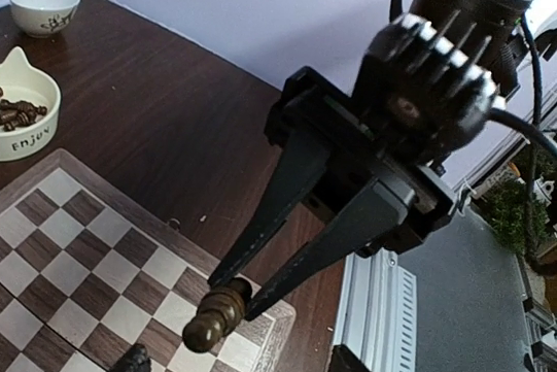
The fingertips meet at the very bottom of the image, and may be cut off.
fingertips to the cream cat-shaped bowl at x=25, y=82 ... 417 mm
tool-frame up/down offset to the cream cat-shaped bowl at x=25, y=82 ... up by 50 mm
